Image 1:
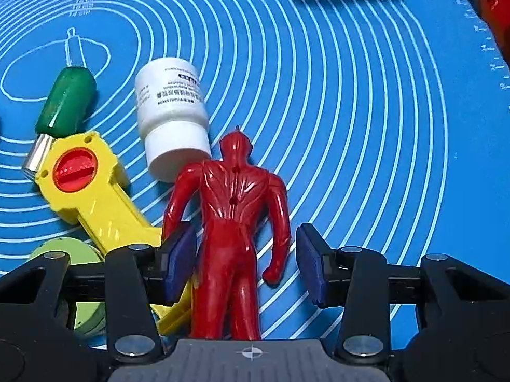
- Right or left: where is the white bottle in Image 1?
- left
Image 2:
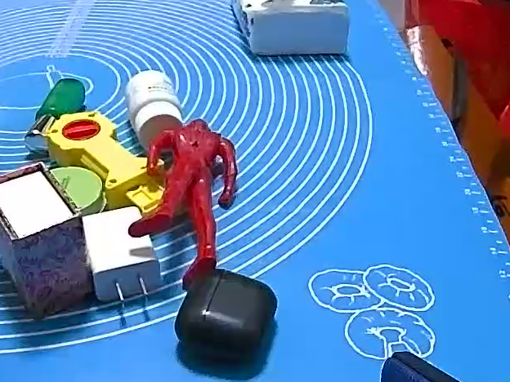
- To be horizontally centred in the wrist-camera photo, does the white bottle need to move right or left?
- right
